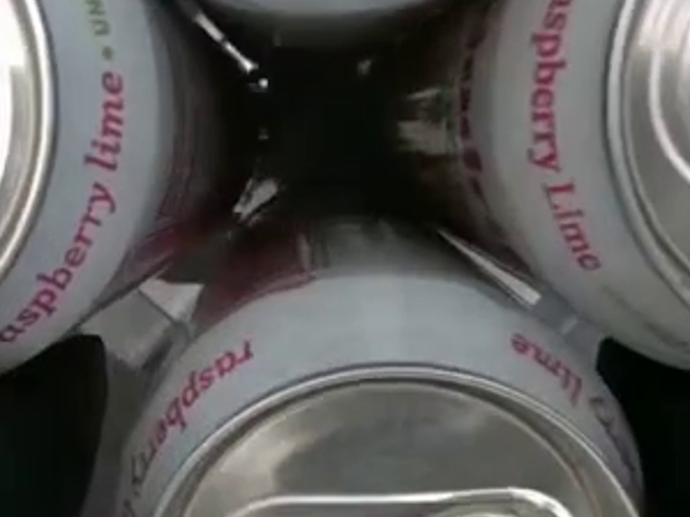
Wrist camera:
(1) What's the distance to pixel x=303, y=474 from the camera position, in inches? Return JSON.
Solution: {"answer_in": 3.0}
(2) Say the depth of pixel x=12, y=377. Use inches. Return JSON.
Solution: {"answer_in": 3.4}
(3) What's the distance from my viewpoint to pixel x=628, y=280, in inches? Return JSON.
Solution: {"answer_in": 3.1}
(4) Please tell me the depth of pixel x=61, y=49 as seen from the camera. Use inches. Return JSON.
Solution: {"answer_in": 2.6}
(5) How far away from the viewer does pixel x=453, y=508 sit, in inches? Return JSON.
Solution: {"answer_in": 3.0}
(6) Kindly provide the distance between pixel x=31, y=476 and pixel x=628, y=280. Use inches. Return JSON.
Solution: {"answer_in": 2.7}
